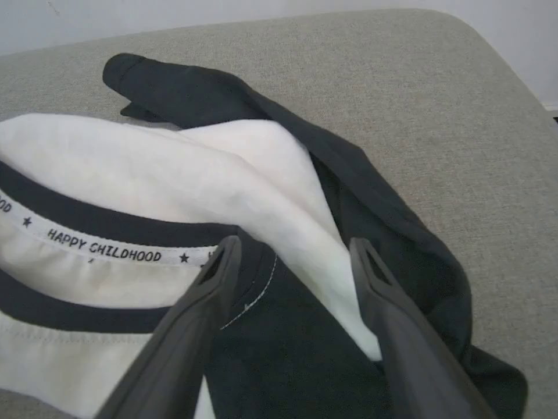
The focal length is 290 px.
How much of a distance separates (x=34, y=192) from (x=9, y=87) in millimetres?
241

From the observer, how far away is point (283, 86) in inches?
9.79

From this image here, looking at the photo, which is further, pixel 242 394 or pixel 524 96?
pixel 524 96

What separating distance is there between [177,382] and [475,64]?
350 mm

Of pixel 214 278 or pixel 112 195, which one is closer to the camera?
pixel 214 278

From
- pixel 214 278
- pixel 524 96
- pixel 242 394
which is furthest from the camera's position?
pixel 524 96

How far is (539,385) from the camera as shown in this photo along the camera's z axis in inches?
5.06

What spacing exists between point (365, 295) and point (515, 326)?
0.122 m

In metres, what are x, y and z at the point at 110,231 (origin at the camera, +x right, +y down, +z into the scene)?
(-0.077, 0.010, 0.133)

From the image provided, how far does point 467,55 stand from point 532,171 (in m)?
0.156

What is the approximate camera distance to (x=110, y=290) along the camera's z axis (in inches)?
5.29

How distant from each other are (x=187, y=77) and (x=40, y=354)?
18.7cm

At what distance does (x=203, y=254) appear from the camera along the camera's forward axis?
140 mm

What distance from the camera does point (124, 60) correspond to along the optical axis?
9.04 inches

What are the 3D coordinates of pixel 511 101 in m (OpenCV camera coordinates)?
(0.207, -0.096, 0.240)

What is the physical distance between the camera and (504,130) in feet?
0.712

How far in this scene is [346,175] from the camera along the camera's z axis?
162mm

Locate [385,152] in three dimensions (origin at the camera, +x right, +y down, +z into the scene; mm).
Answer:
(77, -41, 203)

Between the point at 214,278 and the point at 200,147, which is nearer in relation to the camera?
the point at 214,278

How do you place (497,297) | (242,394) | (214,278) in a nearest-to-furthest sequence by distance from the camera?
(214,278) → (242,394) → (497,297)

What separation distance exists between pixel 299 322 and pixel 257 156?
0.089 m

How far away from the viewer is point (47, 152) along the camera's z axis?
0.138 metres

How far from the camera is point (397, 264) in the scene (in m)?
0.147
